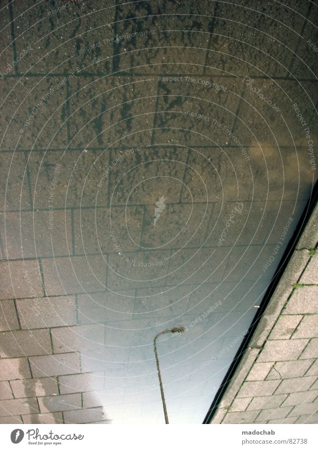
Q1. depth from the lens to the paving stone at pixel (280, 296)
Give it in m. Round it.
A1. about 2.3m

